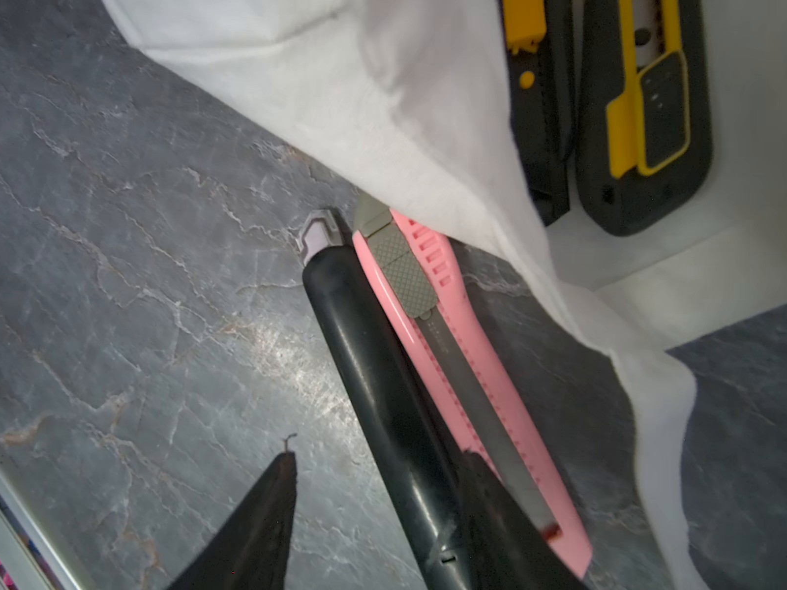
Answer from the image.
Which way should you move, and how far in each direction, so you point directly at the pink cutter seen at (429, 244)?
=> Right 2.0 cm, up 4.6 cm.
In gripper-forward terms, how far away is the pink cutter seen at (429, 244) from the tips?
=> 5.6 cm.
